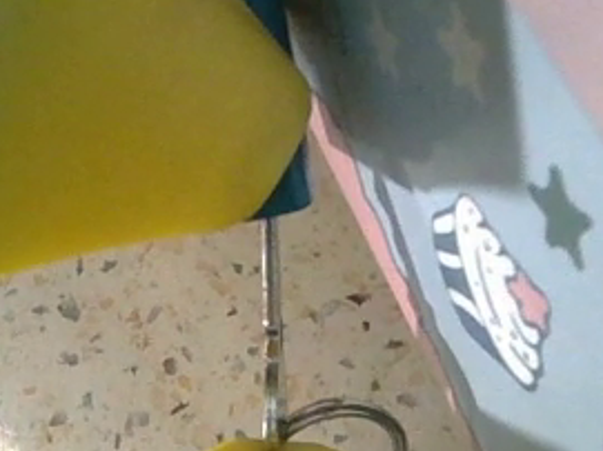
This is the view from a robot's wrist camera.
Prompt: pixel (248, 67) further from lens than pixel (383, 374)
Response: No.

Prompt: pixel (103, 449) further from lens than pixel (47, 161)
Response: Yes.

Prompt: What depth would a depth sensor at the camera report for pixel (314, 296), in centimetres?
Response: 14.0cm.

Prompt: What's the range from the camera to pixel (225, 401), in centimetres?
Response: 13.8cm.

Prompt: Depth of pixel (127, 256) from the viewer, in centimetres?
Response: 14.8cm.

Prompt: In the actual world, pixel (225, 401) is how far from pixel (103, 449), in centimetres?
Response: 2.1cm.

